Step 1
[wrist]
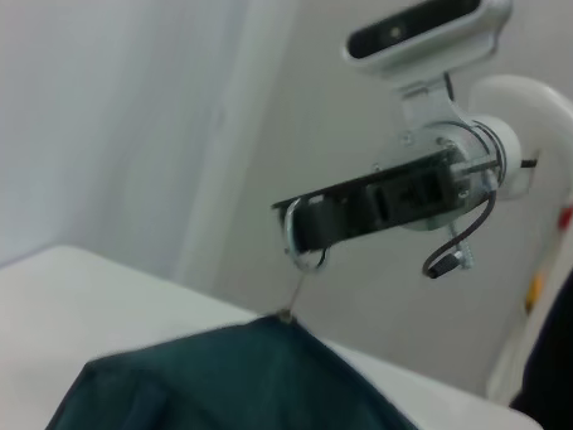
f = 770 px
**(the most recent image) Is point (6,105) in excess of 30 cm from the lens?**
yes

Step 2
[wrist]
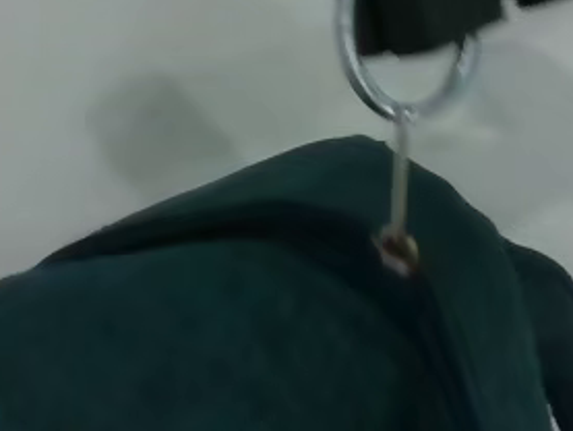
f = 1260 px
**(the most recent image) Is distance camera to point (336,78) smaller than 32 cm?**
no

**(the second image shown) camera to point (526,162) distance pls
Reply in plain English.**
It's 53.3 cm away.

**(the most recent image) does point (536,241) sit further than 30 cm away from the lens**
yes

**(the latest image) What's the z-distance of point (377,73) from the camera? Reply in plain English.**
Roughly 54.8 cm.

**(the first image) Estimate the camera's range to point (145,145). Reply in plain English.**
100.7 cm.

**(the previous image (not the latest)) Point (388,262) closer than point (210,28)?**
no

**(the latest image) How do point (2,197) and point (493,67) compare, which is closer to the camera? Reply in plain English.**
Pretty sure it's point (2,197).

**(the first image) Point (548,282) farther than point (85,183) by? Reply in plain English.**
Something like 67.2 cm.

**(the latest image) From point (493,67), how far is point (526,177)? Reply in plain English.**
Approximately 6.2 cm.

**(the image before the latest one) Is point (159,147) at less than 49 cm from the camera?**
no

